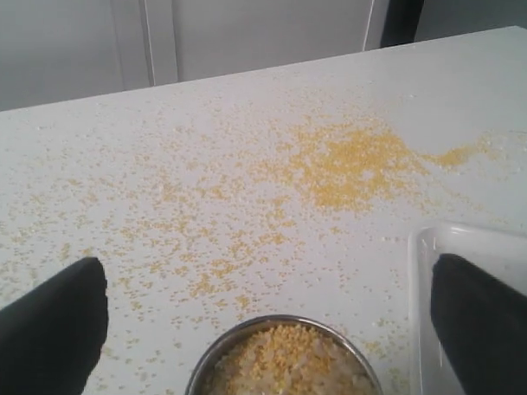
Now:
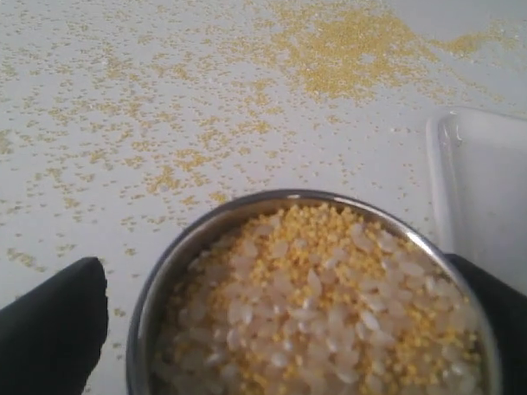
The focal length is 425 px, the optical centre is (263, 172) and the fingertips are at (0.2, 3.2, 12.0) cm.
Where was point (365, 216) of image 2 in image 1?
[323, 333]
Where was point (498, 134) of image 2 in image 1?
[470, 243]
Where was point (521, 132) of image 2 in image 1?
[489, 241]
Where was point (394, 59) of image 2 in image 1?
[389, 174]
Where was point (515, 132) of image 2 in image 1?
[484, 240]
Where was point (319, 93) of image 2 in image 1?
[325, 207]
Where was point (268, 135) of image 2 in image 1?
[283, 245]
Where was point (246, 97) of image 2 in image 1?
[267, 212]
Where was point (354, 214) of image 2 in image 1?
[316, 332]
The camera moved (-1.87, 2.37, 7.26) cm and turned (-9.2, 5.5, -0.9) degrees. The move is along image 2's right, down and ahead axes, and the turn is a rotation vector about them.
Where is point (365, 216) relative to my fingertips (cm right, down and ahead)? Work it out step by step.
Same point in image 1: (323, 333)
Lens distortion: small
Corrected for the turn = (323, 333) rotated by (9.2, -5.5, 0.9) degrees = (278, 258)
Disparity in x = 278 - 365 = -87 px
Pixels from centre = 278 - 263 = 15 px
Depth = (focal length · move right - pixels from centre · move ahead) / disparity = (425 · (-1.87) - 15 · 7.26) / (-87) = (-794.75 - 108.9) / (-87) = -903.65 / (-87) = 10.4 cm
Right of the camera = (x - centre x) · depth / focal length = (365 - 263) · 10.4 / 425 = 2.5 cm
Down from the camera = (y - centre y) · depth / focal length = (216 - 172) · 10.4 / 425 = 1.1 cm
Offset = (right, down, depth) - fingertips = (2.5, 1.1, 10.4) - (0.2, 3.2, 12.0) = (2.3, -2.1, -1.6) cm
Between the fingers? no
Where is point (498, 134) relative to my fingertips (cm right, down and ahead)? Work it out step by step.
Same point in image 1: (470, 243)
Lens distortion: small
Corrected for the turn = (470, 243) rotated by (9.2, -5.5, 0.9) degrees = (419, 175)
Disparity in x = 419 - 498 = -79 px
Pixels from centre = 419 - 263 = 156 px
Depth = (focal length · move right - pixels from centre · move ahead) / disparity = (425 · (-1.87) - 156 · 7.26) / (-79) = (-794.75 - 1132.56) / (-79) = -1927.31 / (-79) = 24.4 cm
Right of the camera ≈ 13.3 cm
Down from the camera ≈ -2.1 cm
Offset = (right, down, depth) - fingertips = (13.3, -2.1, 24.4) - (0.2, 3.2, 12.0) = (13.1, -5.3, 12.4) cm
Between the fingers? no
